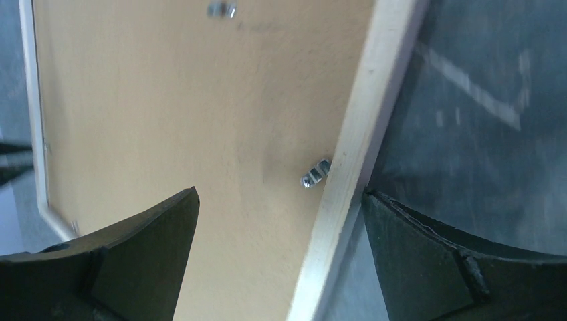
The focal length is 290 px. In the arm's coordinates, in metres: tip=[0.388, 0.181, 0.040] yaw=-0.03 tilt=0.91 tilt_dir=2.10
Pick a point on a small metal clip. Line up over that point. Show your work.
Small metal clip: at (317, 172)
Spot straight below the gripper: (302, 185)
Gap right in the picture ~ 0.010 m
Gap up in the picture ~ 0.009 m
Picture right, in the arm's axes = (cos(yaw), sin(yaw)) = (cos(-0.03), sin(-0.03)) = (1.000, -0.030)
Picture up, in the arm's axes = (-sin(yaw), cos(yaw)) = (0.030, 1.000)
Move = gap right * picture right + gap up * picture up = 0.010 * (1.000, -0.030) + 0.009 * (0.030, 1.000) = (0.010, 0.009) m
New position = tip + move = (0.388, 0.181) + (0.010, 0.009) = (0.398, 0.190) m
Distance to move = sqrt(0.010**2 + 0.009**2) = 0.013 m
Already lined up (within 0.02 m)? 0.013 < 0.02, so yes
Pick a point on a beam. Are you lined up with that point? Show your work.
Beam: at (396, 15)
Spot straight below the gripper: (302, 185)
Gap right in the picture ~ 0.051 m
Gap up in the picture ~ 0.084 m
Picture right, in the arm's axes = (cos(yaw), sin(yaw)) = (cos(-0.03), sin(-0.03)) = (1.000, -0.030)
Picture up, in the arm's axes = (-sin(yaw), cos(yaw)) = (0.030, 1.000)
Move = gap right * picture right + gap up * picture up = 0.051 * (1.000, -0.030) + 0.084 * (0.030, 1.000) = (0.054, 0.082) m
New position = tip + move = (0.388, 0.181) + (0.054, 0.082) = (0.442, 0.263) m
Distance to move = sqrt(0.054**2 + 0.082**2) = 0.098 m
Lined up (within 0.02 m)? 0.098 >= 0.02, so no
